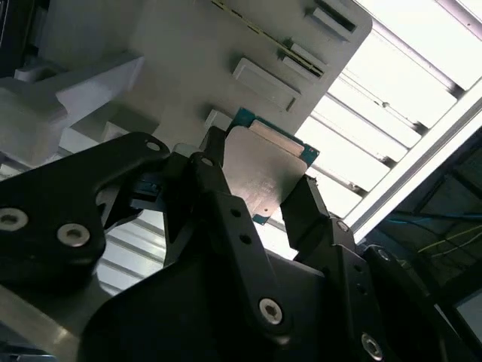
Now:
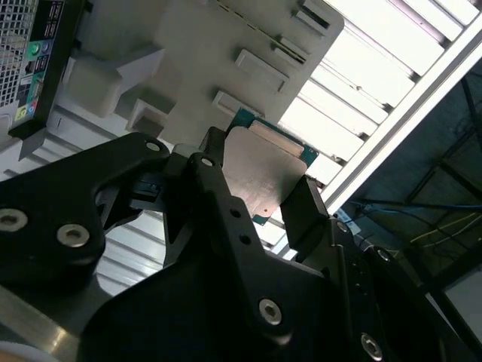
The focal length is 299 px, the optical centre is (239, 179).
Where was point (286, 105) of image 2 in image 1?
[296, 126]
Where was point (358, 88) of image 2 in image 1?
[384, 105]
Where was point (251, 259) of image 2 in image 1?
on the gripper
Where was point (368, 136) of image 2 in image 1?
[395, 163]
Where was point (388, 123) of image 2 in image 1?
[421, 147]
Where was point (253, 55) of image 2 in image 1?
[255, 65]
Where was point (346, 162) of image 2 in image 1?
[367, 192]
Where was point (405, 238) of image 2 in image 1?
[413, 248]
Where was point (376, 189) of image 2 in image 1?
hidden
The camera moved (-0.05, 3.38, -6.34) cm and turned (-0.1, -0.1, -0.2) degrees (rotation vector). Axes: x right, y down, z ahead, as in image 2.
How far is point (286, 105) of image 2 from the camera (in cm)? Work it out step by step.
Same point in image 1: (296, 126)
Lens distortion: small
With the camera's turn undone = (296, 126) rotated by (0.1, 0.1, 0.2) degrees = (297, 126)
Disparity in y = 126 - 105 = 21 px
Pixels from centre = 126 - 179 = -53 px
Depth = (focal length * move down - pixels from centre * move ahead) / disparity = (299 * 3.38 - (-53) * (-6.34)) / 21 = (1010.62 - 336.02) / 21 = 674.6 / 21 = 32.1 cm
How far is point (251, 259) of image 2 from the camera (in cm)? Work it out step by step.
Same point in image 1: it moves with the camera, so can't triangulate
Estimated depth: about 7.2 cm
